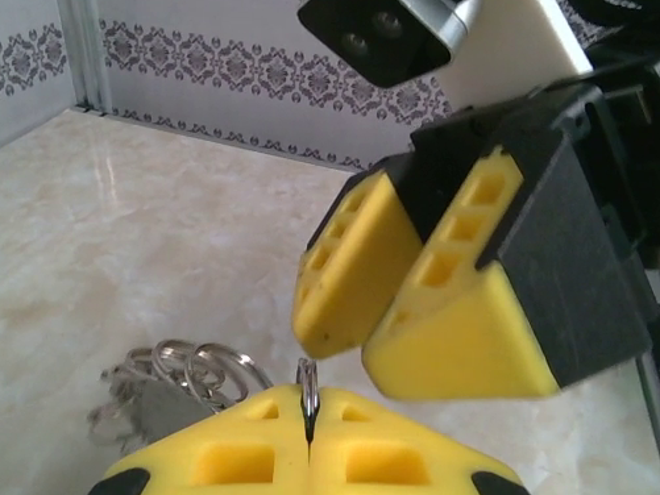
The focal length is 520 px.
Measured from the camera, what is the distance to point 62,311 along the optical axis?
0.415m

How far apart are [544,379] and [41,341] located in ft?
1.261

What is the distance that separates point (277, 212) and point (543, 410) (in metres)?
0.313

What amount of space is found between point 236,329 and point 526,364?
0.329m

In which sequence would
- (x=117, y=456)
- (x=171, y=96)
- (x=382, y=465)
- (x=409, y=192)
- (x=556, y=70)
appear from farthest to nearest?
(x=171, y=96)
(x=117, y=456)
(x=409, y=192)
(x=556, y=70)
(x=382, y=465)

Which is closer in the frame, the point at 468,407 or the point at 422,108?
the point at 468,407

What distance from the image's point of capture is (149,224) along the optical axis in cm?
51.7

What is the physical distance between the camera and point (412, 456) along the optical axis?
7.3 centimetres

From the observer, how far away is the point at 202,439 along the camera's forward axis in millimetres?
73

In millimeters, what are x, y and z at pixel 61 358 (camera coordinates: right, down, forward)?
(-200, 83, 378)

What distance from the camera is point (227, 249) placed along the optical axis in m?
0.498

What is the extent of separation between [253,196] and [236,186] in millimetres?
30

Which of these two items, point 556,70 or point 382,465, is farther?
point 556,70

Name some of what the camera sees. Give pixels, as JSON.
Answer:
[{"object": "keyring", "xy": [308, 383]}]

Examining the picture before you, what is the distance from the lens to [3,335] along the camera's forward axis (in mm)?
389

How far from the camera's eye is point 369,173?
18.7 centimetres

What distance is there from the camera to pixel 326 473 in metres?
0.065

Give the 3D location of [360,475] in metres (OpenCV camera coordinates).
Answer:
(0.004, 0.033, 0.076)
